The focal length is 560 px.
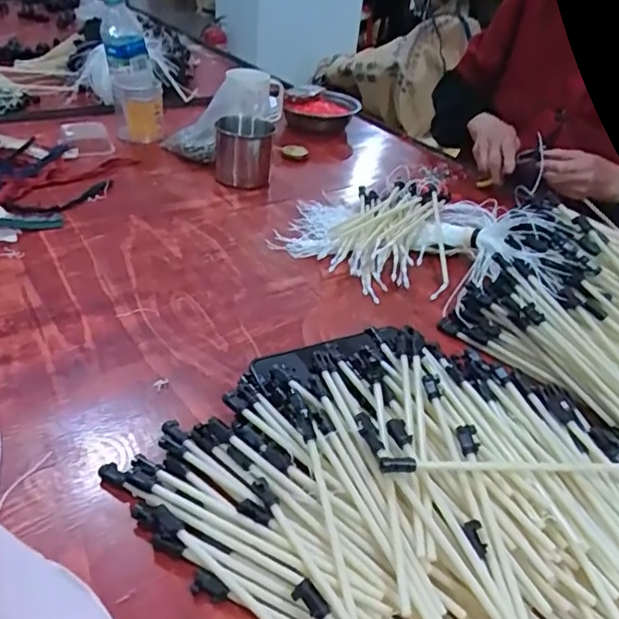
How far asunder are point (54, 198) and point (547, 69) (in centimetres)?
83.3

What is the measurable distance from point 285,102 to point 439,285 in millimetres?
592

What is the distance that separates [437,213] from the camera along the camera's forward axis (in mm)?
781

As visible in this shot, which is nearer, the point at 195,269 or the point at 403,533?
the point at 403,533

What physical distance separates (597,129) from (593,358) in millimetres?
610

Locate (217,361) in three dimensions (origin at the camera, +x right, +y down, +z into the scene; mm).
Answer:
(-87, 50, 532)

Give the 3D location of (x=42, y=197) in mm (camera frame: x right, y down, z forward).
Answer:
(-369, -154, 771)

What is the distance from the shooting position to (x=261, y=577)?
0.352 m

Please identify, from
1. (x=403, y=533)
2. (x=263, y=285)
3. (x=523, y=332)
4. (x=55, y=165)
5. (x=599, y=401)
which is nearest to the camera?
(x=403, y=533)

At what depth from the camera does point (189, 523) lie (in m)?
0.374

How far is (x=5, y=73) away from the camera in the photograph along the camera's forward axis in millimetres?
1113

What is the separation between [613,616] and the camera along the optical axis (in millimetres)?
327

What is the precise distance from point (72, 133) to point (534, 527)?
0.864m

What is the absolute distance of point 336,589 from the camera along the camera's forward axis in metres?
0.339

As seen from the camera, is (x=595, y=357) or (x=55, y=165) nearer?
(x=595, y=357)

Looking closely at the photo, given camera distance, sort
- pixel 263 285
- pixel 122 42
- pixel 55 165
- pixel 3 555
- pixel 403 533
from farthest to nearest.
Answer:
pixel 122 42, pixel 55 165, pixel 263 285, pixel 403 533, pixel 3 555

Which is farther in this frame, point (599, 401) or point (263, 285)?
point (263, 285)

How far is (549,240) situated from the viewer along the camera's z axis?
613 millimetres

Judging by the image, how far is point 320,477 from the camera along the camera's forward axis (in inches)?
15.48

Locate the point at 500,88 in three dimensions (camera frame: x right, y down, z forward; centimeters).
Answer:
(35.3, -40.9, 103.0)

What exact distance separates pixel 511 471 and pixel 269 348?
0.261m

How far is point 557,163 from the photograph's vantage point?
2.718ft

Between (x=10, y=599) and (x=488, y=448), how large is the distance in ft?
1.058
